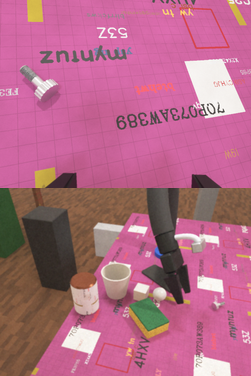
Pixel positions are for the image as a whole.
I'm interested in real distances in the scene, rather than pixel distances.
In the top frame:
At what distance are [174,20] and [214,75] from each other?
4.16 inches

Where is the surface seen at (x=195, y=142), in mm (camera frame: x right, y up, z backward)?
(82, -57, -225)

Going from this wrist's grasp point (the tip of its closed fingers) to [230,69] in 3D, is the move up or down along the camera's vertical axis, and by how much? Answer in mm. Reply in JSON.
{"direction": "up", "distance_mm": 96}

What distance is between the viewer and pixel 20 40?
0.721 feet

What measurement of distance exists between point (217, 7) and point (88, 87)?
0.28 meters

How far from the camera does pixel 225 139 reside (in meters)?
0.24

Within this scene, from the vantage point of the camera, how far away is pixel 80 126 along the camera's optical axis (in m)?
0.20

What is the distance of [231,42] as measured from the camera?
313 mm

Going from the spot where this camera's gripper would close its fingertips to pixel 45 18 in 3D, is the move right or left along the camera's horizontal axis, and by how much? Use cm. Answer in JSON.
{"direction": "left", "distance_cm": 10.5}

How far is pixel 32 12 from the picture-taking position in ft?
0.78

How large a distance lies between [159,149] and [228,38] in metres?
0.23

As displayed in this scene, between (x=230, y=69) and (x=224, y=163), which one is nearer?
(x=224, y=163)

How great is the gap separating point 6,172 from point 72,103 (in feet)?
0.28

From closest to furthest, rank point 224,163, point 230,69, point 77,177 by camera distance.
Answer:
point 77,177, point 224,163, point 230,69

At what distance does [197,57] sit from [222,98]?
68 millimetres

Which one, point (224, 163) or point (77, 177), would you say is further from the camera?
point (224, 163)

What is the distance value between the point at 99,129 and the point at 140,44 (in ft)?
0.43

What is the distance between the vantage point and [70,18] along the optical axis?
250 mm

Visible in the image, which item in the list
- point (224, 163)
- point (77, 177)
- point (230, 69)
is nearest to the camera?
point (77, 177)

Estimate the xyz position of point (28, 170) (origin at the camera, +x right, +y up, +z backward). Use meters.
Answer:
(-0.087, -0.068, -0.172)

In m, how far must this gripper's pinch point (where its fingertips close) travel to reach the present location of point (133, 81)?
0.13

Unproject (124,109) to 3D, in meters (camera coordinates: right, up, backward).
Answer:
(-0.001, -0.018, -0.219)

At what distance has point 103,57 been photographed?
239 millimetres

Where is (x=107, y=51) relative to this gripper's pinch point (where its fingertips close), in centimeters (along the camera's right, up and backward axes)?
(-2.8, 11.4, -11.9)

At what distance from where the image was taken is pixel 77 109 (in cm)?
20.5

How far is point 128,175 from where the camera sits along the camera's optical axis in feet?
0.63
